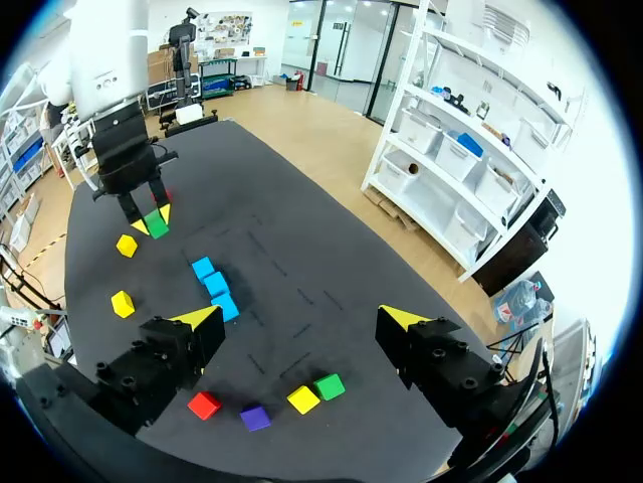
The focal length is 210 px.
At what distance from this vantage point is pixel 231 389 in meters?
0.23

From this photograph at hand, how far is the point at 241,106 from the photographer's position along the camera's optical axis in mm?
2512

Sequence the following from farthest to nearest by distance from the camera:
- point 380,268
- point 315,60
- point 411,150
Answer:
point 315,60, point 411,150, point 380,268

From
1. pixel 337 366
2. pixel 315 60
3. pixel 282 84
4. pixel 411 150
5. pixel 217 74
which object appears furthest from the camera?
pixel 282 84

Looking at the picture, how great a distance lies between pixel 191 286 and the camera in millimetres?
312

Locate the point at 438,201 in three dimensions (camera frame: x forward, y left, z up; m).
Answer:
(1.526, -1.088, 0.277)

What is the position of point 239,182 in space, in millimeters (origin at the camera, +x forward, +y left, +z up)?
(488, 167, 127)

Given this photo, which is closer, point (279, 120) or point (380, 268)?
point (380, 268)

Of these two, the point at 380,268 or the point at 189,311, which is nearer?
the point at 189,311

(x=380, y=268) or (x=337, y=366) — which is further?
(x=380, y=268)

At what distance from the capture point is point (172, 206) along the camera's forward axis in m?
0.41

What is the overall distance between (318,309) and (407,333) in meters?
0.27

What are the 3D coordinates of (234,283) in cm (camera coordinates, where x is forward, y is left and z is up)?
(33.2, 12.2, -8.0)

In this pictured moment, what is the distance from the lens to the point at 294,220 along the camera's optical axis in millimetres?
437

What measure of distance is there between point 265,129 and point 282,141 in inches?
13.05

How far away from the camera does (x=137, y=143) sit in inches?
6.16

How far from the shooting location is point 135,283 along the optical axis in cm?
28.6

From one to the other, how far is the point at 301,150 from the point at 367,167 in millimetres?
663

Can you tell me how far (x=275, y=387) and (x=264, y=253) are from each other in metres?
0.23

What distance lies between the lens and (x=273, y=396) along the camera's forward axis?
0.23m

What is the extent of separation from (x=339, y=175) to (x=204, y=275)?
1.66 metres

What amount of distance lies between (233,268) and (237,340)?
0.414 ft

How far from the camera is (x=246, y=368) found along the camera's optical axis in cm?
25.1
